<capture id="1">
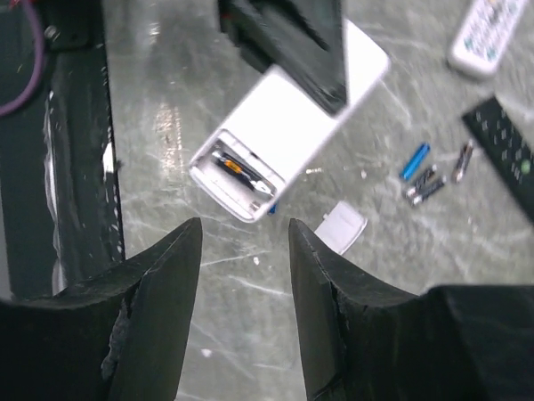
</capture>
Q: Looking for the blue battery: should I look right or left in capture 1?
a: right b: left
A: a
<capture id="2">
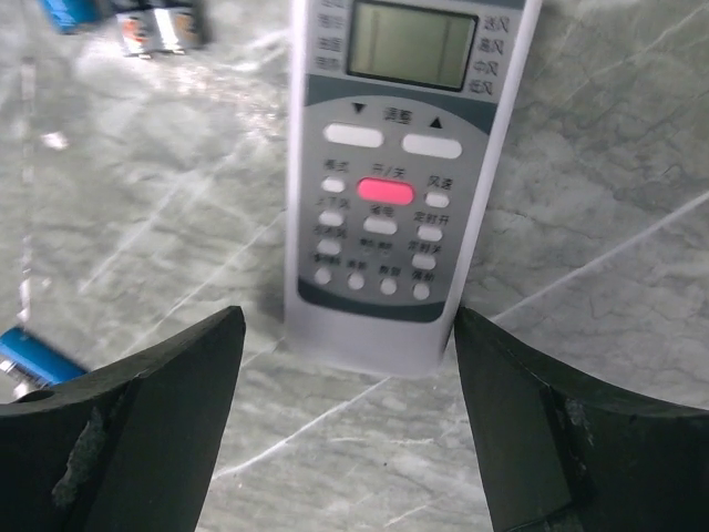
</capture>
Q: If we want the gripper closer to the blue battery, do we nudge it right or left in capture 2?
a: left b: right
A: a
